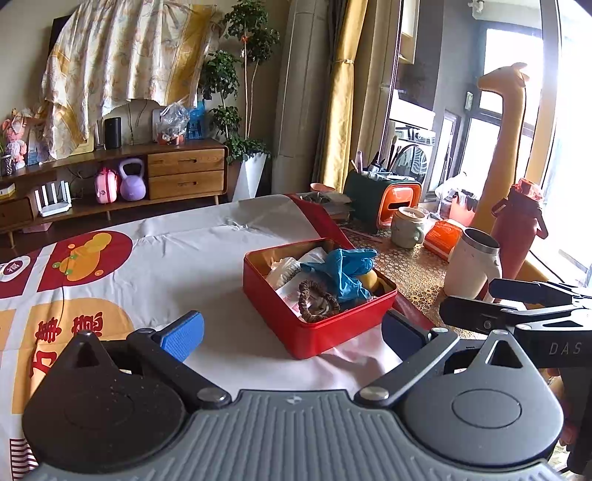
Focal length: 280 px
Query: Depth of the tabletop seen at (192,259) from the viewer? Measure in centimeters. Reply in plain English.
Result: The depth of the tabletop seen at (192,259) is 51.7 cm.
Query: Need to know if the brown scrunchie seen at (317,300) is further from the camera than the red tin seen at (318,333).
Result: yes
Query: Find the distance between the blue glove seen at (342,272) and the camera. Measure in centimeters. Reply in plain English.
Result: The range from the camera to the blue glove seen at (342,272) is 41.2 cm.
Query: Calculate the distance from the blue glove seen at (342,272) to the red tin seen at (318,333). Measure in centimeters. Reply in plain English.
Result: In the real scene, the blue glove seen at (342,272) and the red tin seen at (318,333) are separated by 11.9 cm, point to point.
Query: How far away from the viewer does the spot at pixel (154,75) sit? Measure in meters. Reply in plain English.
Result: In this image, the depth of the spot at pixel (154,75) is roughly 1.335 m.
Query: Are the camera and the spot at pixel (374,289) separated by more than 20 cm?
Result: yes
